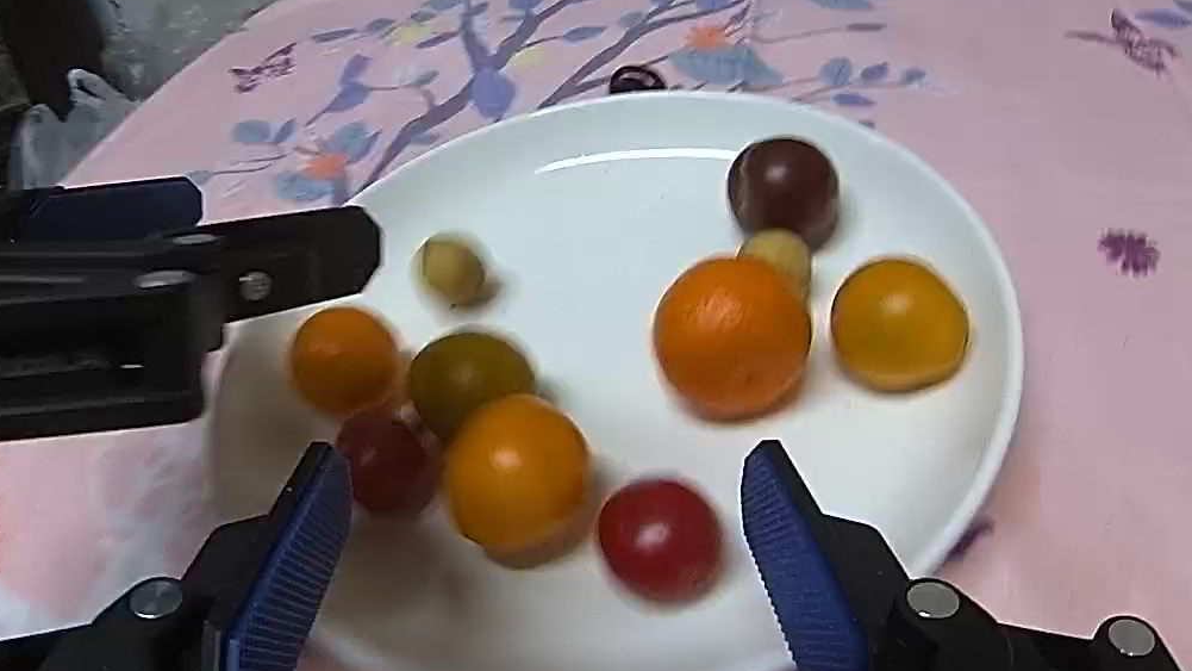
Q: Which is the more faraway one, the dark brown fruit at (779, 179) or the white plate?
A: the white plate
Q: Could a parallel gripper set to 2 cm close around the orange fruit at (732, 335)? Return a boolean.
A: false
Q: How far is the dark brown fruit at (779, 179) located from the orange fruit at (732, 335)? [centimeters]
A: 7.6 cm
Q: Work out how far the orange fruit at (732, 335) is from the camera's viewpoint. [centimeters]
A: 18.7 cm
